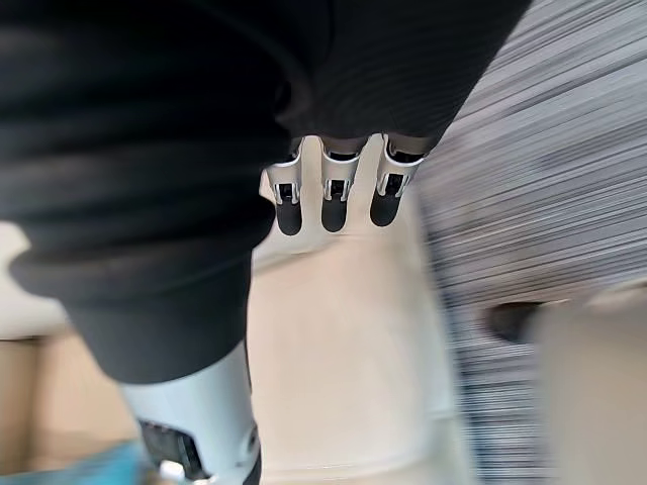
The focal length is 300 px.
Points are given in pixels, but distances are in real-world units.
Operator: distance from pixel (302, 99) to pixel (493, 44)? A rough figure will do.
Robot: 4 cm.
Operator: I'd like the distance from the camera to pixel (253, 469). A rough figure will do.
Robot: 8 cm.
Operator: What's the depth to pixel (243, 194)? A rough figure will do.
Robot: 6 cm.
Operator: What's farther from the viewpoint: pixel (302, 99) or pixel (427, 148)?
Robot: Pixel (427, 148).
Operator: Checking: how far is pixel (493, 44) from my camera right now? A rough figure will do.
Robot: 6 cm.
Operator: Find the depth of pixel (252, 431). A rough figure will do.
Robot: 8 cm.
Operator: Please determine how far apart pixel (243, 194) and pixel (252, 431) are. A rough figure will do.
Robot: 6 cm.
